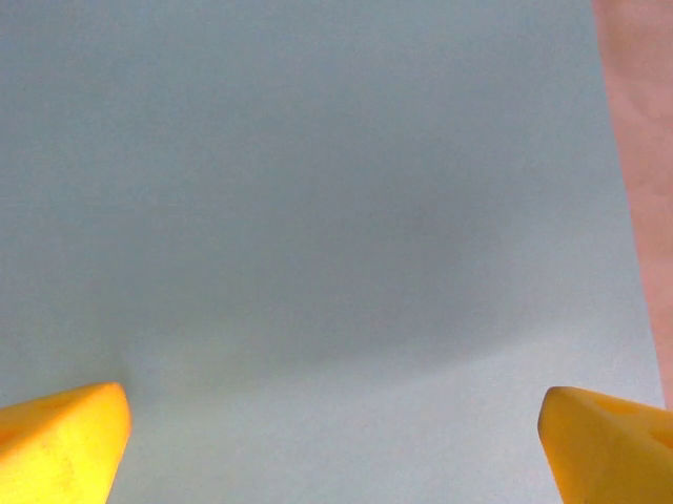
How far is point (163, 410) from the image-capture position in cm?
10.3

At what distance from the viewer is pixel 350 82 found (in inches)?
3.65

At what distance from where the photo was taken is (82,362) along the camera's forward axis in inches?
3.82

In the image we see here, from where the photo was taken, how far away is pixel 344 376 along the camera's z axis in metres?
0.108

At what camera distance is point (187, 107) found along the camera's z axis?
0.089m

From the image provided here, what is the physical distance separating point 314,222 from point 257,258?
1.6 cm

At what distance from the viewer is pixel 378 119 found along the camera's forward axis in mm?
95

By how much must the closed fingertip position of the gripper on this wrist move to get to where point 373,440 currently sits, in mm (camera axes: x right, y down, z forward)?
(11, 17, 20)

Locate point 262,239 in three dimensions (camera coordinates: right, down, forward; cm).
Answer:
(-1.6, -0.4, 9.7)

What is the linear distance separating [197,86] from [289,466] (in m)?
0.098

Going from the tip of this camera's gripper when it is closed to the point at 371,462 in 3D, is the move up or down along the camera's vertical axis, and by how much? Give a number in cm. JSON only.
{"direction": "down", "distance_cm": 2.4}

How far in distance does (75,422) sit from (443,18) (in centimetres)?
11.4

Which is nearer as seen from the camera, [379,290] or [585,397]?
[585,397]

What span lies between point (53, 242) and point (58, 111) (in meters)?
0.028

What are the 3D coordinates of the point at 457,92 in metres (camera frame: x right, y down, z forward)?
(0.030, -0.038, 0.097)

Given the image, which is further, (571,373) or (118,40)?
(571,373)

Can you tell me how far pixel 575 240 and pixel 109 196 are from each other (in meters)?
0.116

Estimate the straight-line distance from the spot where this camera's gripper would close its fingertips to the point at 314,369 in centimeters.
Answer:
1.5

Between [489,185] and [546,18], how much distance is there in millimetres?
40

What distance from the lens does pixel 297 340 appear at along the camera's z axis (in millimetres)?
104

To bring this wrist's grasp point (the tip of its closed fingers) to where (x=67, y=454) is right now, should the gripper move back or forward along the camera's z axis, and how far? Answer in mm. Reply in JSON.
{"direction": "back", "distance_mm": 18}

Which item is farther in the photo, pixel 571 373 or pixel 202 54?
pixel 571 373

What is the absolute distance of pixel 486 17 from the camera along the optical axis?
9.4cm

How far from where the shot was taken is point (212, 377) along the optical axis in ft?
0.337

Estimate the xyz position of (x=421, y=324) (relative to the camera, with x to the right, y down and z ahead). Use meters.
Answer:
(0.024, 0.018, 0.108)
